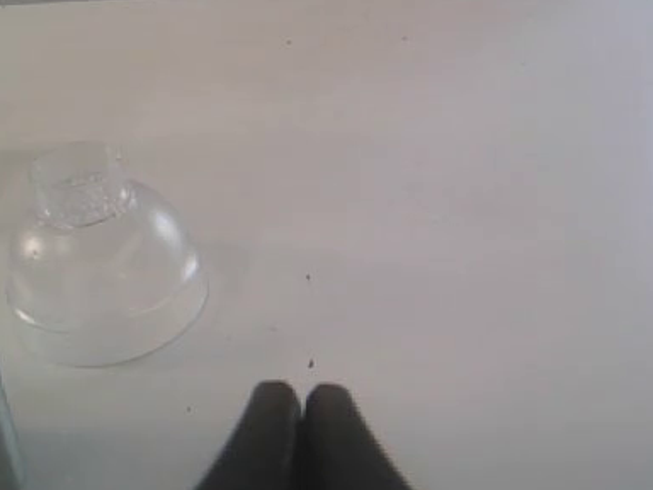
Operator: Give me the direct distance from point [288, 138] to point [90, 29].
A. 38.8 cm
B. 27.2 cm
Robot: B
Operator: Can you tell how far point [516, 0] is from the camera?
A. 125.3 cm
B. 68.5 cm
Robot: B
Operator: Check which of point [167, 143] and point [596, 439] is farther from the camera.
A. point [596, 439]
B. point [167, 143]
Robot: B
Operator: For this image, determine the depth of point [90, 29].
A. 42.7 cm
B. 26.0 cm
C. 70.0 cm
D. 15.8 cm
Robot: C
